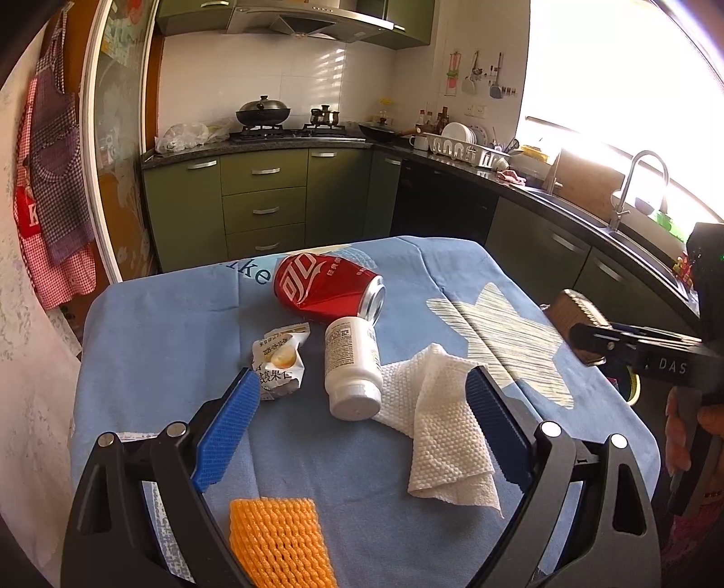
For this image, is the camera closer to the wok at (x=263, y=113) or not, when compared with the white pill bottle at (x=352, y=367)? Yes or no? No.
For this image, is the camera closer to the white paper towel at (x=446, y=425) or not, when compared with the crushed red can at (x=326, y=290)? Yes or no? Yes.
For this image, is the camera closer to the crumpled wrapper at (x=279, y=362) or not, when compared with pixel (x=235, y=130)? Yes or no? Yes.
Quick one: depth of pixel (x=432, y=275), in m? Approx. 0.399 m.
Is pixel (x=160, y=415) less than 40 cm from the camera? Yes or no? Yes.
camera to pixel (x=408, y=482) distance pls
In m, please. Approx. 0.172 m.
